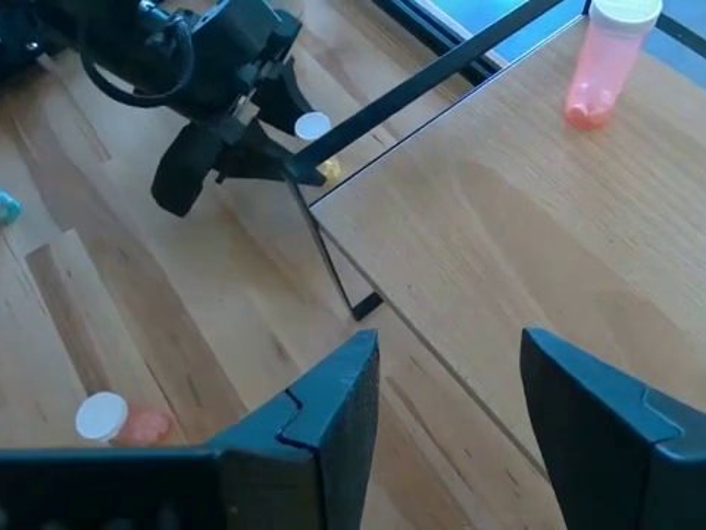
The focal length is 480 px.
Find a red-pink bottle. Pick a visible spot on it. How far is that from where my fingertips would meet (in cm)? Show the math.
Where the fingertips would meet: at (459, 347), depth ≈ 10.9 cm
Red-pink bottle: at (600, 50), depth ≈ 20.0 cm
Forward = object depth - fingertip depth = 20.0 - 10.9 = 9.1 cm
Right of the fingertips ≈ 6.9 cm
Down from the fingertips ≈ -10.9 cm
Total distance = √(forward² + right² + down²) = √(9.1² + 6.9² + (-10.9)²) = 15.8 cm
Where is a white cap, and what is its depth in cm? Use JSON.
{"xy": [103, 410], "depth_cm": 27.4}
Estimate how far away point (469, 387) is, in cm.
18.7
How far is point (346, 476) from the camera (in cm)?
7.1
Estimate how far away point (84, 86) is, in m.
0.473
